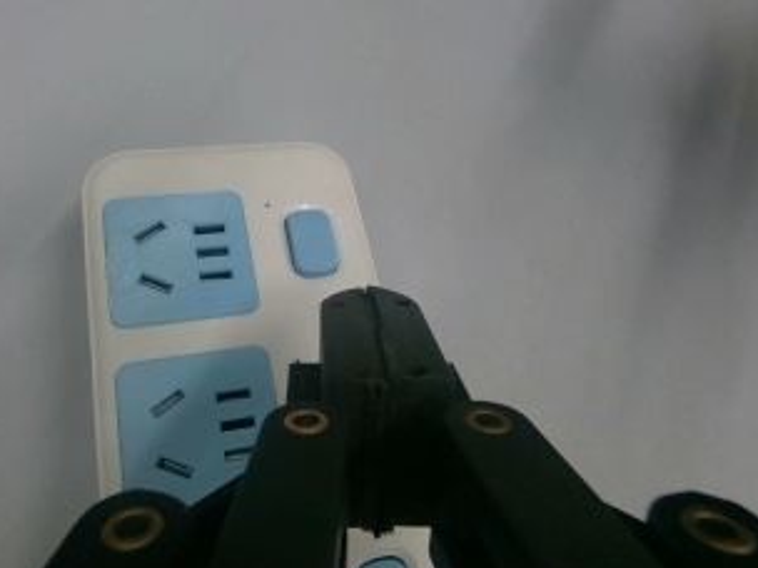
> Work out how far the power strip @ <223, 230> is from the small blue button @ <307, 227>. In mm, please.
22
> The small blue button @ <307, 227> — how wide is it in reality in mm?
12
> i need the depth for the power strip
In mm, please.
137
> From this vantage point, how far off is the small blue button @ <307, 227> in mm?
141
